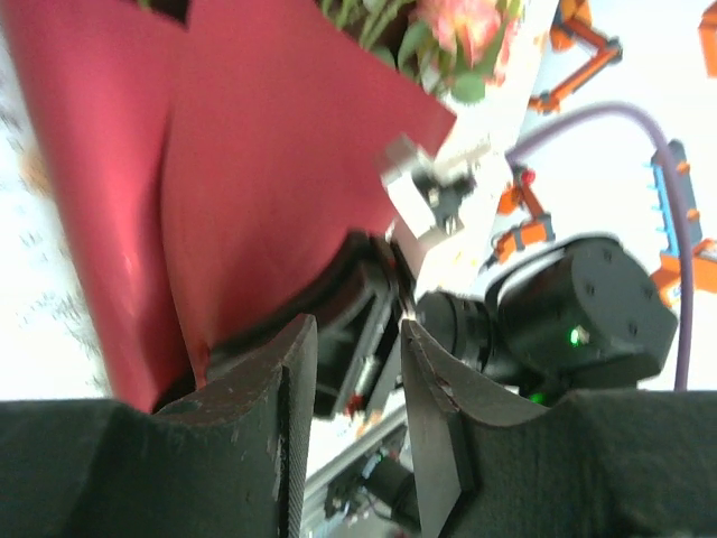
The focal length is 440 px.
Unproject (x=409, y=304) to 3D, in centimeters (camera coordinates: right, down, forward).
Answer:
(2.8, 1.7, 22.3)

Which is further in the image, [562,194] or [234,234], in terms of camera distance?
[562,194]

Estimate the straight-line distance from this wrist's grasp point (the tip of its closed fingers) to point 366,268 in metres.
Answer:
0.079

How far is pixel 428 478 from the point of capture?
0.295ft

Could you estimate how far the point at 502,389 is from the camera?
0.279 ft

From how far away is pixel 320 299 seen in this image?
253mm

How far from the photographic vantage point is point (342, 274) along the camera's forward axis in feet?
0.815

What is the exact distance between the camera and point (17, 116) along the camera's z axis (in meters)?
0.191

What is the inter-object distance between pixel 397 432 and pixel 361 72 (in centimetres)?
57.3

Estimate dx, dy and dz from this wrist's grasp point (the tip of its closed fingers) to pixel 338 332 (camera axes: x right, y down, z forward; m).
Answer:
(-0.009, 0.014, 0.084)

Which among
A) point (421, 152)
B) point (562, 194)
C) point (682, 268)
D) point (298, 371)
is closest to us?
point (298, 371)

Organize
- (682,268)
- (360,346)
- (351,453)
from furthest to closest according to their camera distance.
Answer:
(682,268) > (351,453) > (360,346)

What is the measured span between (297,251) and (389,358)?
4.32 inches

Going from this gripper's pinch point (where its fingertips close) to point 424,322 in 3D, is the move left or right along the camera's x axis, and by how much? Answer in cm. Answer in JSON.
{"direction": "right", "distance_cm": 3.8}

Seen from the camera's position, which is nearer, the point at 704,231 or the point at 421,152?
the point at 421,152

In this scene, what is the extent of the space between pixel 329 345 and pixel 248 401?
0.167 m

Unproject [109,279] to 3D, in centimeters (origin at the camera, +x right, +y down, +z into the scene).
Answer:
(-11.4, 0.5, 20.3)

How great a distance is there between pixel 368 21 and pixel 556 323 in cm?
25.3

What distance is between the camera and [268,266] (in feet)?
0.960

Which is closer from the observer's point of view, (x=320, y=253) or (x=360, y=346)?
(x=360, y=346)

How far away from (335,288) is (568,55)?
2.261 feet

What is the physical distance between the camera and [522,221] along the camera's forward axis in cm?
79.6

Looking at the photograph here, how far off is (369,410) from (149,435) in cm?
22.7

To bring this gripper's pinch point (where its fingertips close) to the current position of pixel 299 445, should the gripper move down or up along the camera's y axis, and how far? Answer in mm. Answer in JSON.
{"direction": "down", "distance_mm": 27}

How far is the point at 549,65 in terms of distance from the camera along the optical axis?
0.730 meters

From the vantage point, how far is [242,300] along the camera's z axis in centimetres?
28.3

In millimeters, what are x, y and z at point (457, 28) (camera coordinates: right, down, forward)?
(86, -200, 361)
